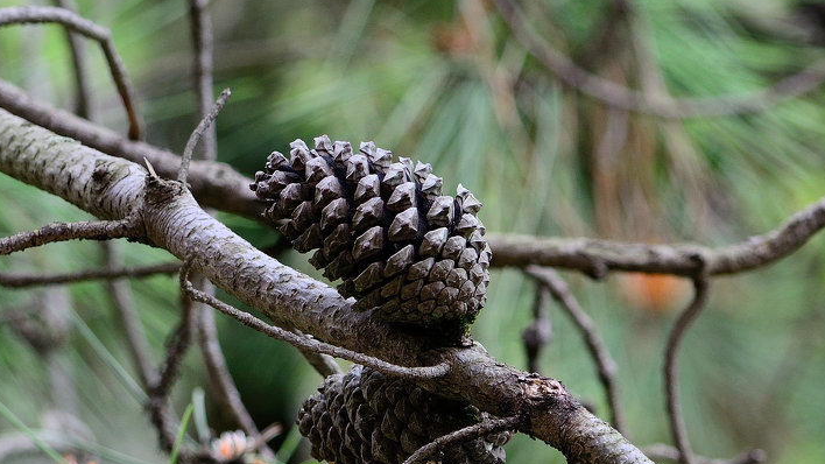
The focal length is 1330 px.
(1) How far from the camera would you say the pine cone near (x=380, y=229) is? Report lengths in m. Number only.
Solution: 0.397
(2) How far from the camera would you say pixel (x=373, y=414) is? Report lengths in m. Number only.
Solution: 0.411
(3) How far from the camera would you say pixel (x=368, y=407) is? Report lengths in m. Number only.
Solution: 0.414
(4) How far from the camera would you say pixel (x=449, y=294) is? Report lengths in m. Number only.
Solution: 0.395
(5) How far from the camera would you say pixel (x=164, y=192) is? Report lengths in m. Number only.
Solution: 0.408
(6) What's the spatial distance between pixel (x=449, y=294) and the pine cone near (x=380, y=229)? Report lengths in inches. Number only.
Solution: 1.1
